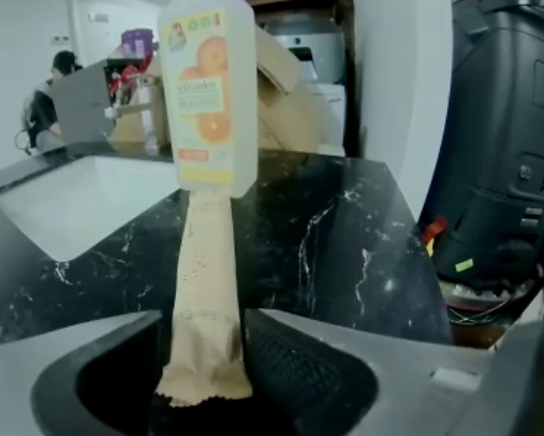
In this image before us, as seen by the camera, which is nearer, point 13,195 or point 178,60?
point 178,60

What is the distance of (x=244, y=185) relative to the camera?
0.269 m

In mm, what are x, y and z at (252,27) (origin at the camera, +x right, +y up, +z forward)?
(-9, 208, 195)

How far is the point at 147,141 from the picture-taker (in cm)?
46.1

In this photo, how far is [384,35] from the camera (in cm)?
75.9

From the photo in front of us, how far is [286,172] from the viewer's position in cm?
34.6

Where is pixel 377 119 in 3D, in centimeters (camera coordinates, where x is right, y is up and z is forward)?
(51.4, 44.4, 98.8)

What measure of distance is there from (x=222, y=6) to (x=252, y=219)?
21.3cm

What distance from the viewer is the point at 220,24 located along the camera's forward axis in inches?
6.16

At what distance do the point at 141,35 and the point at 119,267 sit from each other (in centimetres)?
116.6

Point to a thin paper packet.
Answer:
(206, 284)

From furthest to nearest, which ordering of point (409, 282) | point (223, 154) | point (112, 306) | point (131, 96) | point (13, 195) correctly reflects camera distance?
point (131, 96)
point (13, 195)
point (223, 154)
point (409, 282)
point (112, 306)

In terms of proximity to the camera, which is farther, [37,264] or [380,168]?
[380,168]

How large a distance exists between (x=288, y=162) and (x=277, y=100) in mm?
165

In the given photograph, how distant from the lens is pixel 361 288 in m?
0.165

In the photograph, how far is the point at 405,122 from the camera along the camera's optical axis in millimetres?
602

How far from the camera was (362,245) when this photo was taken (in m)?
0.206

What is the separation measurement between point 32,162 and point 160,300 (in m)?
0.743
